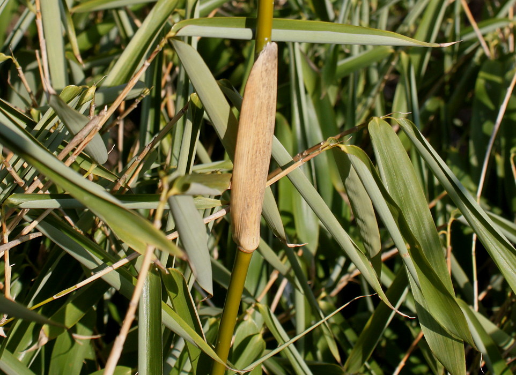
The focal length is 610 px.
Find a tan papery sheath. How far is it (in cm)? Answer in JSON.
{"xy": [254, 149], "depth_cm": 33.8}
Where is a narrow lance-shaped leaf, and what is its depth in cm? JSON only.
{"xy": [296, 32], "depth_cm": 40.4}
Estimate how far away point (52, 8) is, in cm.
50.4
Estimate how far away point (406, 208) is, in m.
0.397
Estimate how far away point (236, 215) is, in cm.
34.8
